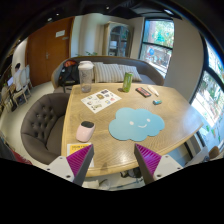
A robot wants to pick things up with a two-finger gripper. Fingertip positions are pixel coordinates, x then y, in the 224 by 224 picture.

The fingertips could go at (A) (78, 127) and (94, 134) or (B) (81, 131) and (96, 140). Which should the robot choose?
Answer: A

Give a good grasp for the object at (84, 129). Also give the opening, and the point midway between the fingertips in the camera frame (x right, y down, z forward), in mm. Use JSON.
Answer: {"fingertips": [[74, 135], [92, 138]], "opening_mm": 79, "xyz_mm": [-118, 102, 332]}

